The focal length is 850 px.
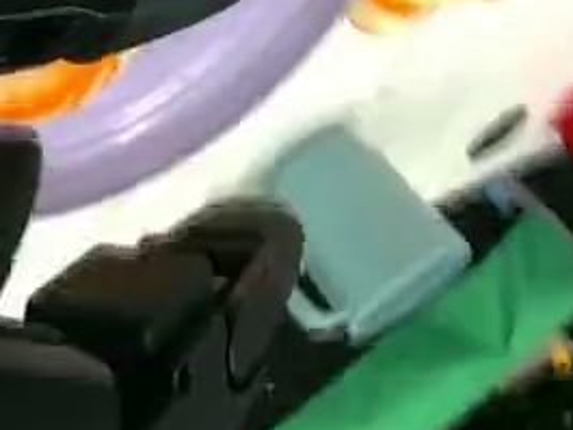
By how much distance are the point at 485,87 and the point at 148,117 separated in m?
0.324

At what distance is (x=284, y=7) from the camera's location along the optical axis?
1.094ft

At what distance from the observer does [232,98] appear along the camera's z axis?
1.122ft

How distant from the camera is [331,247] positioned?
0.462 meters

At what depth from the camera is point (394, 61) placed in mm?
468

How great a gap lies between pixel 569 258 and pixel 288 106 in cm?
87.3

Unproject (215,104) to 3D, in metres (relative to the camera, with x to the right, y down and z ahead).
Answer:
(-0.029, -0.045, 0.340)

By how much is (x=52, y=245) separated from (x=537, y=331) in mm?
867

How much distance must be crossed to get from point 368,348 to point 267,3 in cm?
70.9

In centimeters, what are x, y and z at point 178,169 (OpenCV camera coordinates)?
(-5.3, -2.2, 41.4)

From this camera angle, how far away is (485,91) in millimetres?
597

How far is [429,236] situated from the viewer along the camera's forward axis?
45.9cm

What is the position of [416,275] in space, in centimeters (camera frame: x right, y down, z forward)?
(6.5, 3.1, 45.9)

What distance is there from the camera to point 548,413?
14.759 ft

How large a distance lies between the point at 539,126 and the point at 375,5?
427 millimetres

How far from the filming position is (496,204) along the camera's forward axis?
1.185 metres

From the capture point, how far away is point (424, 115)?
0.564m
